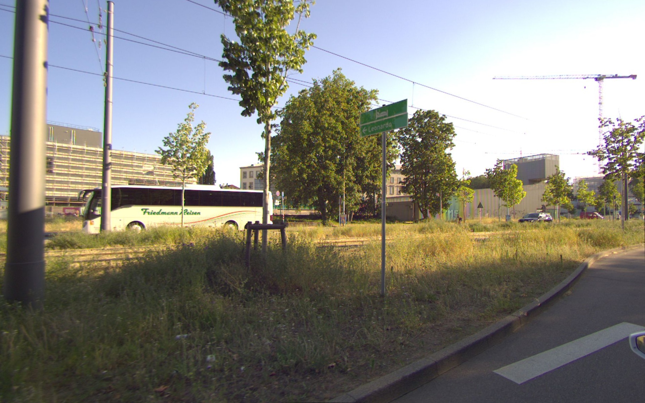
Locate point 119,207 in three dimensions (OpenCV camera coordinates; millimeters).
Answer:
(-12920, 202, 20766)

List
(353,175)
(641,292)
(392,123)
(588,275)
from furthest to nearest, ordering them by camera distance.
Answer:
1. (353,175)
2. (588,275)
3. (641,292)
4. (392,123)

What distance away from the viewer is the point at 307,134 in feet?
106

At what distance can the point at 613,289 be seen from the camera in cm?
636

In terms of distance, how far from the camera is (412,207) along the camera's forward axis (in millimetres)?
54827

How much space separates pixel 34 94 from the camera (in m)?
4.11

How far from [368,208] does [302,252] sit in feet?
131

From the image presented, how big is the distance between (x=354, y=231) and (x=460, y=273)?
11.4m

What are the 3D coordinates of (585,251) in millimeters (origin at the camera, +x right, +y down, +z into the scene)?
(8852, 1547, 11245)

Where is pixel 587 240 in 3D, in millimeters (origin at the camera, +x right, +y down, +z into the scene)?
(10662, 1441, 13418)

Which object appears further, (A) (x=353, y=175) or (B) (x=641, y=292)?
(A) (x=353, y=175)

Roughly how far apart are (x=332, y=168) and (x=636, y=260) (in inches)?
1041

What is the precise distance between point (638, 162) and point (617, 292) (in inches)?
537

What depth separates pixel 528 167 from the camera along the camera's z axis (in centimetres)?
7024

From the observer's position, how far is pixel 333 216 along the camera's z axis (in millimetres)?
42911

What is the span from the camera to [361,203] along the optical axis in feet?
155

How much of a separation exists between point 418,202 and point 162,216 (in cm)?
4160

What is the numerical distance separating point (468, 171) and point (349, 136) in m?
22.3

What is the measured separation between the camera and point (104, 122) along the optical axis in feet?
46.1

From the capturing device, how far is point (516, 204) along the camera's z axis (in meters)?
64.3

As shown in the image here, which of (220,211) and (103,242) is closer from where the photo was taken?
(103,242)

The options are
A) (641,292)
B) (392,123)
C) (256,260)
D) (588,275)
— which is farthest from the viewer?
(588,275)

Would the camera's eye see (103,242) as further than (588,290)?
Yes
